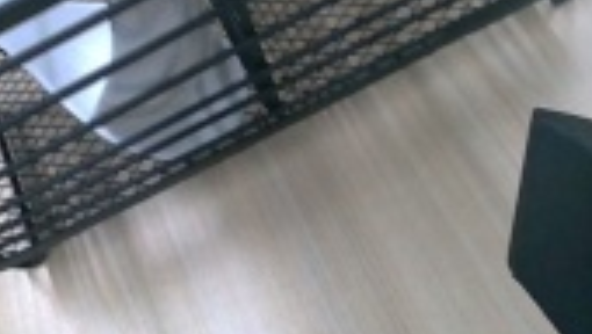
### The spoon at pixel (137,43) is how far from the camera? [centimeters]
15.8 cm

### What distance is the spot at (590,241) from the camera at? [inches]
3.6 in

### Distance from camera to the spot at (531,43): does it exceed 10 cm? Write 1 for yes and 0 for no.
1

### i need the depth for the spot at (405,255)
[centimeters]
23.3 cm

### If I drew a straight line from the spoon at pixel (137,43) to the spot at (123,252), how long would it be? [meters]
0.104 m

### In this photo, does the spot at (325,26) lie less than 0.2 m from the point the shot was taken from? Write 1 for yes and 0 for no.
0

